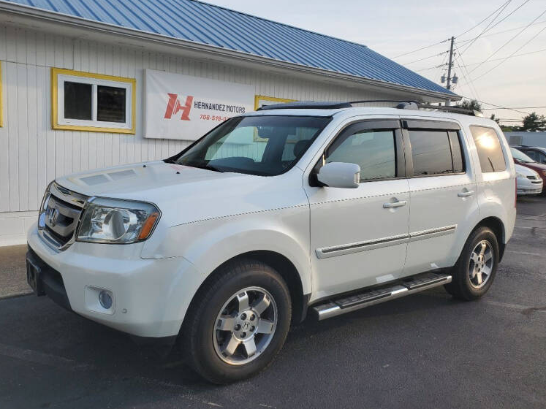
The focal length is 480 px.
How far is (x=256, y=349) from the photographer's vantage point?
339 centimetres

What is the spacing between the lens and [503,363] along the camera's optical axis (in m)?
3.80

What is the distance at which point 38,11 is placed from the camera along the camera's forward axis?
6234mm

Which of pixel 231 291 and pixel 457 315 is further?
pixel 457 315

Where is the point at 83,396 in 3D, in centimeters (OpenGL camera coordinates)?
(-120, -122, -308)

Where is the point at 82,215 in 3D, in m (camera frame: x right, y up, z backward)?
(-1.21, -0.07, -3.06)

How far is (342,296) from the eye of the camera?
155 inches

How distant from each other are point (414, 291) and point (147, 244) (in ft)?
8.47

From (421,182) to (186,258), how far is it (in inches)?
95.0

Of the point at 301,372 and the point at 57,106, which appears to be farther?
the point at 57,106

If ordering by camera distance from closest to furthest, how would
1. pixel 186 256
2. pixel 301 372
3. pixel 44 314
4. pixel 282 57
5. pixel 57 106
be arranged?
pixel 186 256 < pixel 301 372 < pixel 44 314 < pixel 57 106 < pixel 282 57

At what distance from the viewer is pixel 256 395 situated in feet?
10.4

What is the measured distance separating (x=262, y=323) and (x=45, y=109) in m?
5.52

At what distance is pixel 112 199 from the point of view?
299 centimetres

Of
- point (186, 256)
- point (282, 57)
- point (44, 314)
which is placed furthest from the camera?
point (282, 57)

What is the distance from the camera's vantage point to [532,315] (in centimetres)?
497

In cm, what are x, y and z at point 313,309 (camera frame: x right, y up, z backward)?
(31, -80, -370)

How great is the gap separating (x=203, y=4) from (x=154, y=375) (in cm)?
981

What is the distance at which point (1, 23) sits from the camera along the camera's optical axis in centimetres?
656

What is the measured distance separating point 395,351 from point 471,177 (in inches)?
79.6

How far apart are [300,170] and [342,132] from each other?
57cm

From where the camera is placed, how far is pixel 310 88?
35.5 feet
